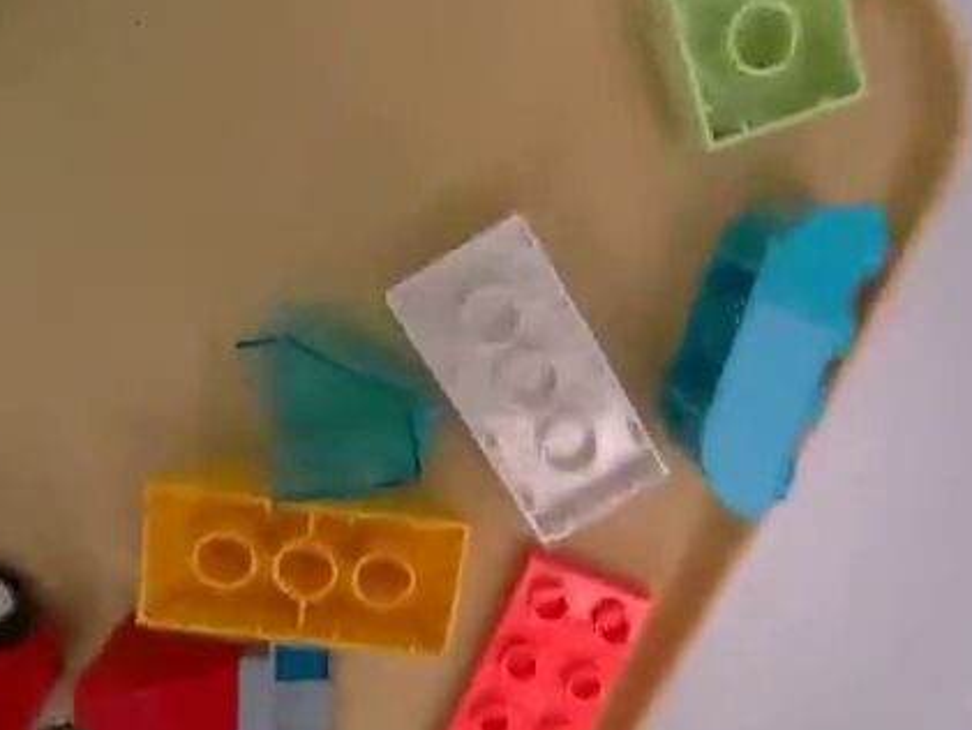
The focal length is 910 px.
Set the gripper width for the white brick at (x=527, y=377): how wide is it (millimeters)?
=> 32 mm
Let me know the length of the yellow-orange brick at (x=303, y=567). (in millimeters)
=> 65 mm
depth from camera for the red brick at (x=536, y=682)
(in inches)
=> 8.3 in
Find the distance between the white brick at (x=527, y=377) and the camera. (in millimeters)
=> 185 mm
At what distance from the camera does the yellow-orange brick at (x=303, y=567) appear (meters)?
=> 0.185 m
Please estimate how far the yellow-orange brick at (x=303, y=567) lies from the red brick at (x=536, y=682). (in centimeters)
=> 6.2 cm
